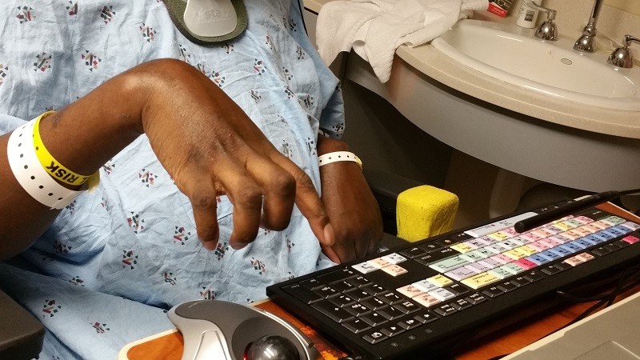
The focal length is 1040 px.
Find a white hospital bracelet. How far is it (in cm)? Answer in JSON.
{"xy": [35, 170], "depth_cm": 83.2}
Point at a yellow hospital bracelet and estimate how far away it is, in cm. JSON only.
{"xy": [55, 163], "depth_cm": 82.6}
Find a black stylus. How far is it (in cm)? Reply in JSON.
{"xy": [565, 210], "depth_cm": 91.4}
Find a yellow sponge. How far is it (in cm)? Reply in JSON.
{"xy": [425, 212], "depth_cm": 110.3}
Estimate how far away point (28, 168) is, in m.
0.833
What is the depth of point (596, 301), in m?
0.905
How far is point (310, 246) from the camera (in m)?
1.101
